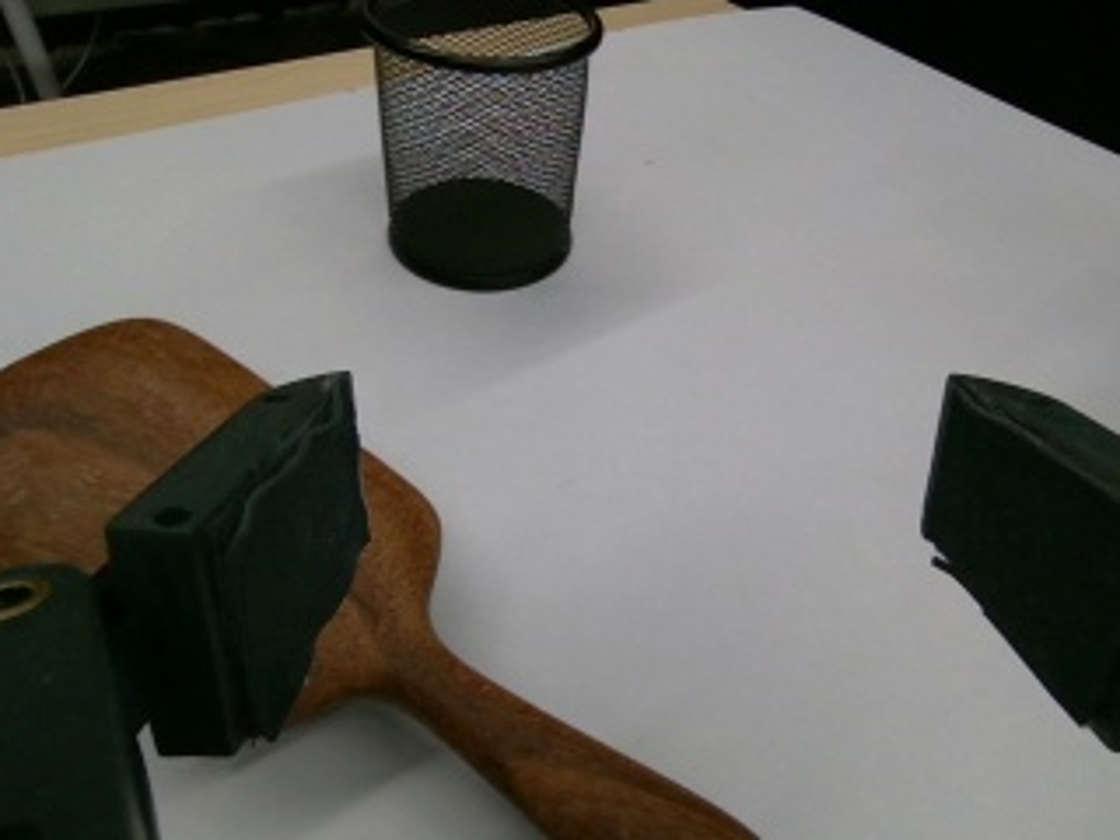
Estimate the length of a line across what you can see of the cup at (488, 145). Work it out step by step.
Physical span ~ 7.6 cm
Edge pixels: (383, 145), (579, 145)
Span in pixels = 579 - 383 = 196 px
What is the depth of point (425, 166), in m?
0.289
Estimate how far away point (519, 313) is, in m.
0.318
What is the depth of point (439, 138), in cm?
27.7
